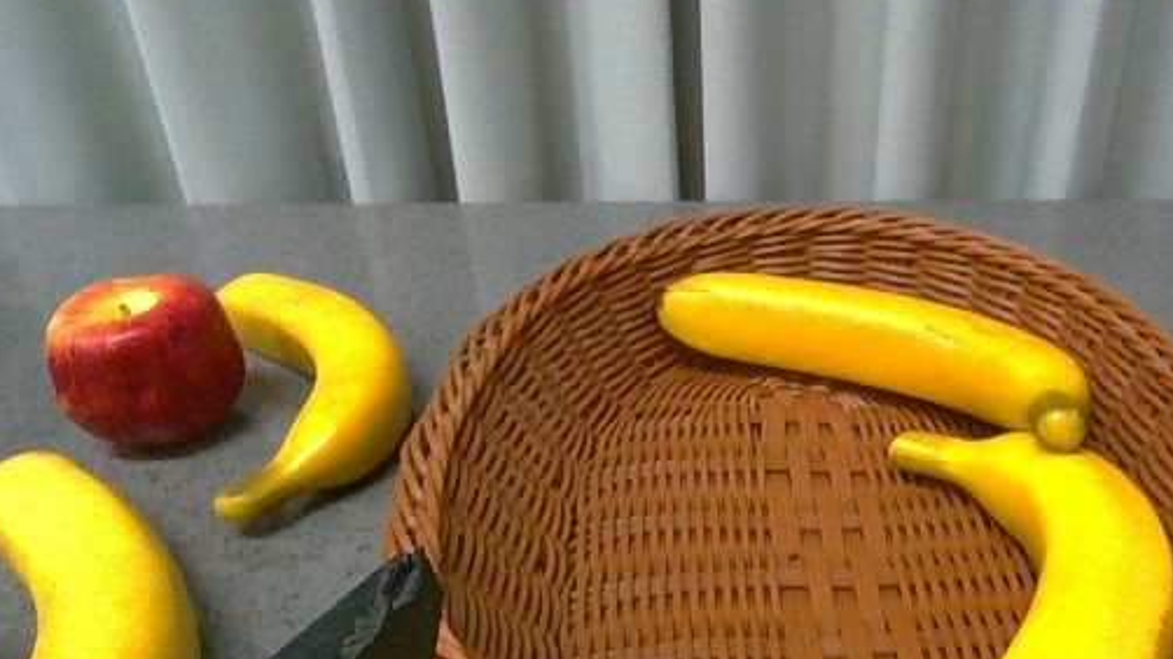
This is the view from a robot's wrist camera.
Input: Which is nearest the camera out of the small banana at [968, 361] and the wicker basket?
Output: The wicker basket.
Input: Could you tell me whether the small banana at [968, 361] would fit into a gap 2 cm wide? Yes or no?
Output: No.
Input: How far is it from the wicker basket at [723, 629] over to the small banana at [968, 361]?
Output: 14.0 cm.
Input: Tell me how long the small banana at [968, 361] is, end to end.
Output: 17.6 cm.
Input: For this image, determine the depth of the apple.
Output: 36.1 cm.
